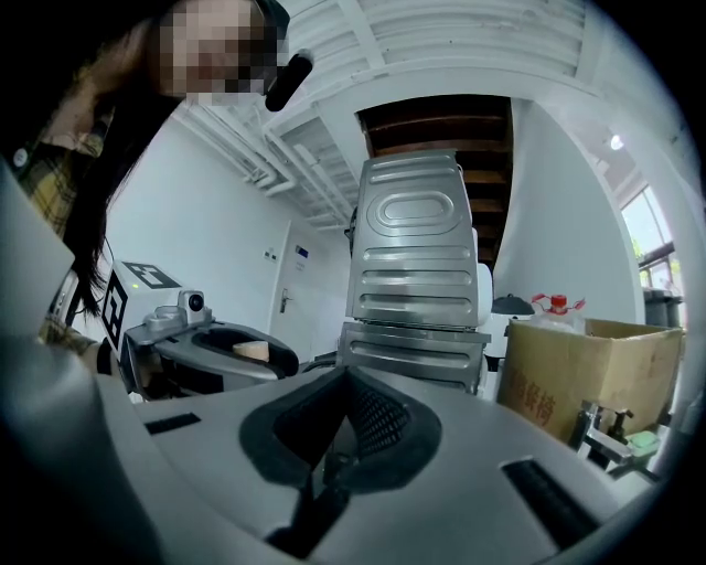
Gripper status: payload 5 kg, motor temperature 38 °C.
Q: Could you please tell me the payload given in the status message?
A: The payload is 5 kg.
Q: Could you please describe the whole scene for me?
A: This is a wide, fisheye view of a white-walled room with pipes along the ceiling and the underside of some brown wooden steps at the back. A tall, silver, ribbed metal object stands in the middle, with an open cardboard box and a tap to its right. On the left, a person with long dark hair and a plaid shirt is leaning in beside a grey device with black-and-white square markers.
Q: How far from point (x=442, y=220) is point (x=439, y=296)? (Unit: metres) Roughly is fine.
A: That's roughly 0.29 meters.
Q: In terms of distance to the camera, which is greater: point (x=209, y=236) or the ribbed metal appliance at (x=413, y=265)?
A: Looks like point (x=209, y=236).
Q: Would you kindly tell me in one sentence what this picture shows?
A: It shows a fisheye view of a white room with a grey gripper in the foreground, a ribbed silver metal object in the centre, a cardboard box on the right and a person on the left.
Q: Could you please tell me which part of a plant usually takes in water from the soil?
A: The roots.
Q: Measure point (x=209, y=236) to the ribbed metal appliance at (x=413, y=265), straight line. (Unit: metres) Roughly is fine.
A: About 1.69 meters, straight-line.
